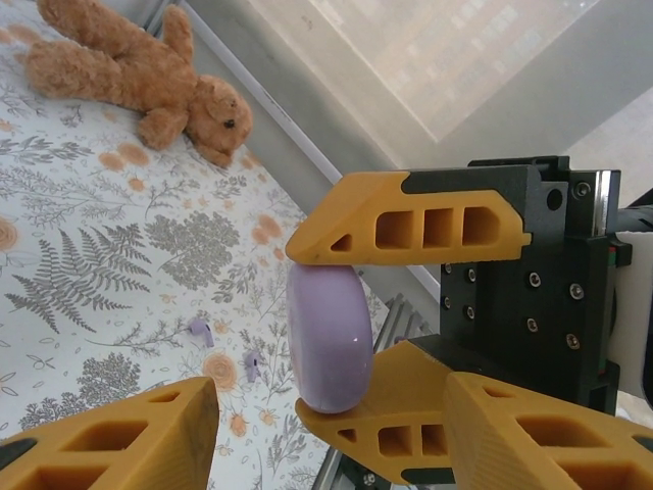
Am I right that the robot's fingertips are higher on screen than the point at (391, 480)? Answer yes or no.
Yes
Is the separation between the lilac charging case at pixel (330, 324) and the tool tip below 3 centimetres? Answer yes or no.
Yes
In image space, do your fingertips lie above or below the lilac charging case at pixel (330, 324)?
Below
